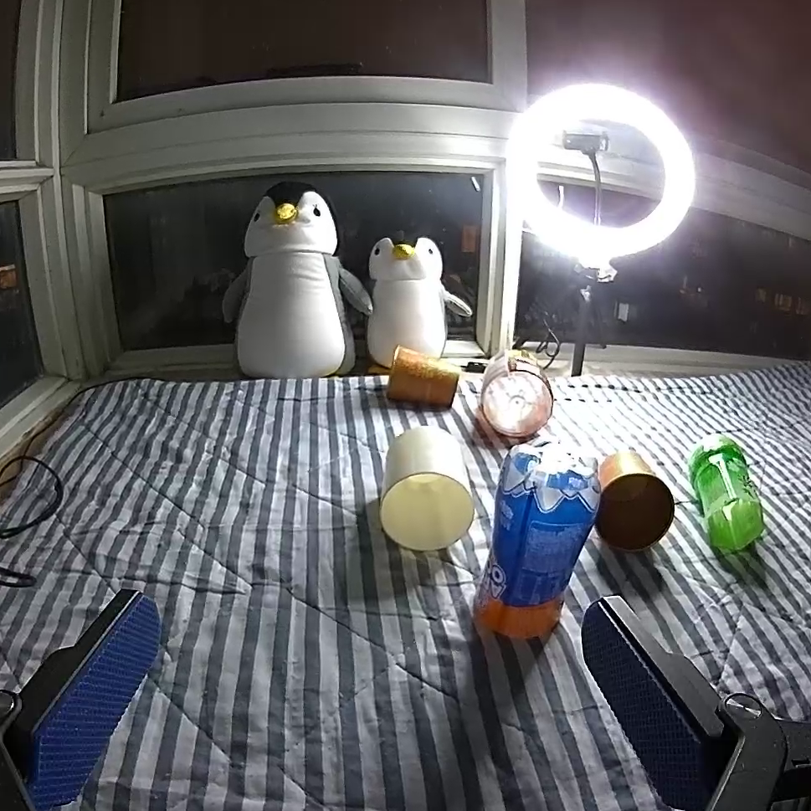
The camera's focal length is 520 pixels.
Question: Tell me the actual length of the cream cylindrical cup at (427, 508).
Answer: About 106 mm.

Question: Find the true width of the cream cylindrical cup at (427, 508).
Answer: About 67 mm.

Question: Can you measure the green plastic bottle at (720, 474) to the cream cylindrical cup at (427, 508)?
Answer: About 288 mm.

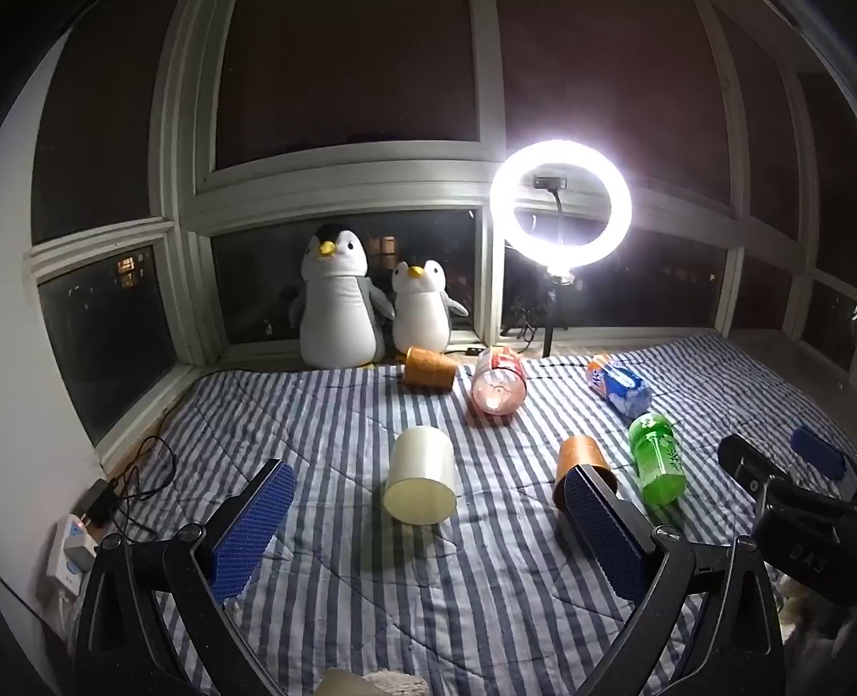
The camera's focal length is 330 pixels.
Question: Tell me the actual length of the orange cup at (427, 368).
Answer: About 84 mm.

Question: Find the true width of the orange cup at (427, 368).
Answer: About 58 mm.

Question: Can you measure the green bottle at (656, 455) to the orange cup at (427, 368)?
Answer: About 372 mm.

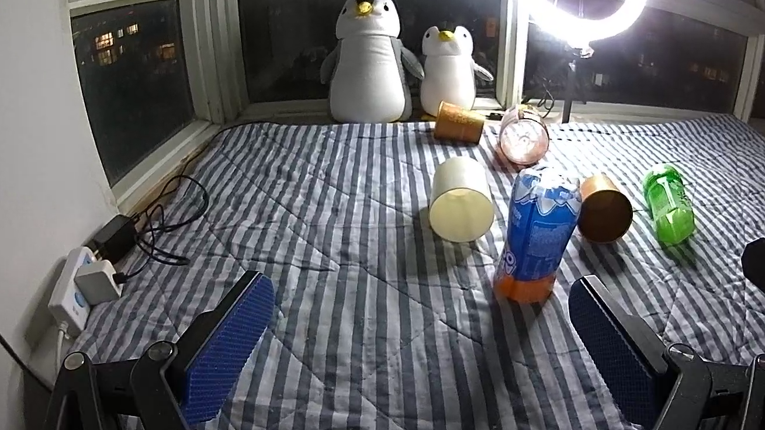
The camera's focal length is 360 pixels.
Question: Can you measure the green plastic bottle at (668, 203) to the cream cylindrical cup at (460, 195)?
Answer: About 278 mm.

